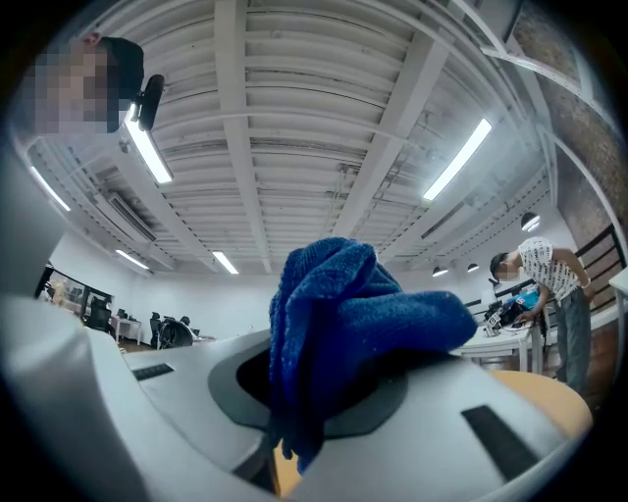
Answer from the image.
the point at [408, 175] distance from lens (cm):
185
more distant of the point at [240, 177] / the point at [277, 122]:
point at [240, 177]
depth at the point at [193, 293] (cm):
324
